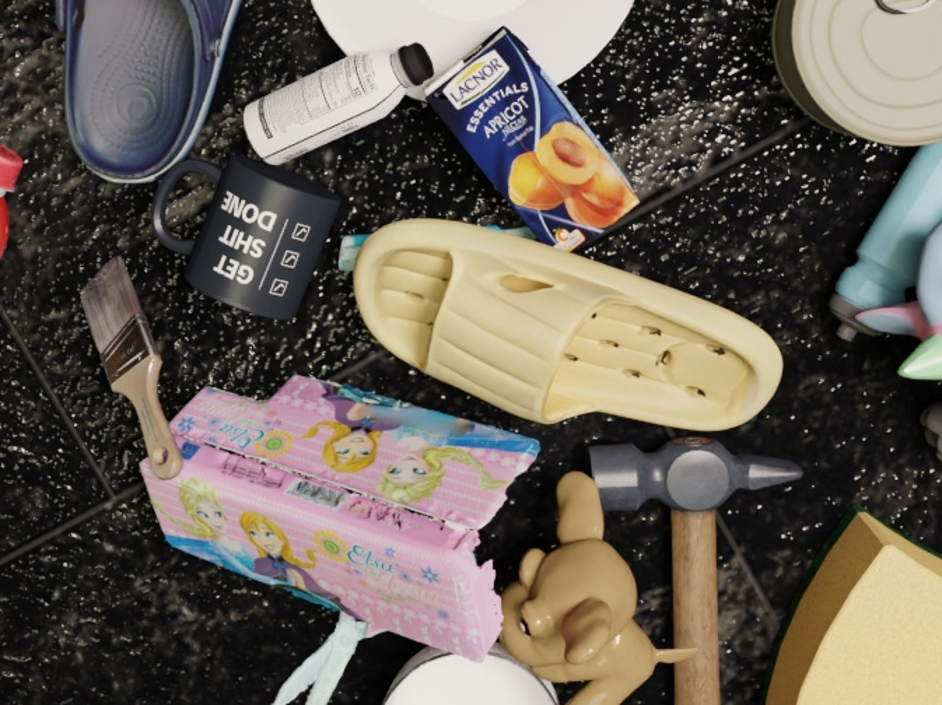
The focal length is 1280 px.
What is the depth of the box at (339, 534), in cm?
76.6
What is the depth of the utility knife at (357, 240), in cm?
79.0
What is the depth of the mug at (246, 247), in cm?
76.7
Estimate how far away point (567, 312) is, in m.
0.707
